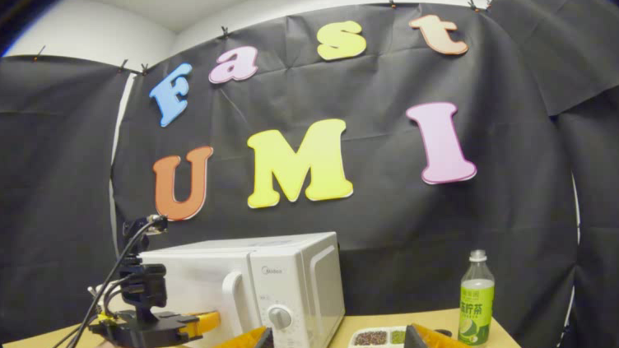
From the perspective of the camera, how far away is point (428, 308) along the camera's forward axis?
0.63 meters

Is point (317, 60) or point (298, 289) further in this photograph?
point (317, 60)

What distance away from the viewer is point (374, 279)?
69.0cm

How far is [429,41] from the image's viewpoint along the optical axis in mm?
834

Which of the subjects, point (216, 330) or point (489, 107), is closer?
point (216, 330)

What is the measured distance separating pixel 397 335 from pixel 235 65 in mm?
1220

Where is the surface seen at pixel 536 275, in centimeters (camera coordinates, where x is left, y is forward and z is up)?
(-72.3, 54.2, -31.6)

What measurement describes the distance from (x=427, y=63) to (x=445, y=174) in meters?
0.48

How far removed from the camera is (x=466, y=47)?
2.576 feet

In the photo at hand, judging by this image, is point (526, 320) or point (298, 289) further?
point (526, 320)

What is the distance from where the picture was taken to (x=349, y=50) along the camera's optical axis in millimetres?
918

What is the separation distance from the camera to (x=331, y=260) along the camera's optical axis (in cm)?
55.3

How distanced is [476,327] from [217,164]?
3.105ft

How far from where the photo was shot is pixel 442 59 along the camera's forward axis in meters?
0.80

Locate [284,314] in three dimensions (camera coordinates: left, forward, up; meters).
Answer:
(0.043, 0.348, -0.242)

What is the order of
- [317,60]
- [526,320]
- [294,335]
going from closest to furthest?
[294,335], [526,320], [317,60]

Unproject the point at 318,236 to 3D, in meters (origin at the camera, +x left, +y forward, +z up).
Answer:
(-0.021, 0.565, -0.157)

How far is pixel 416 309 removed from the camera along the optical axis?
0.64 metres

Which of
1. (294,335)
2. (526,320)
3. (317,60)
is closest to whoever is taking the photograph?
(294,335)

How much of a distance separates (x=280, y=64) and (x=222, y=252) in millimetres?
876

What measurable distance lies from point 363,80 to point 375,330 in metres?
0.88

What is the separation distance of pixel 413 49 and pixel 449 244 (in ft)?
2.61

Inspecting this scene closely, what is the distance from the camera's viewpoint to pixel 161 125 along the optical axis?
1.06m
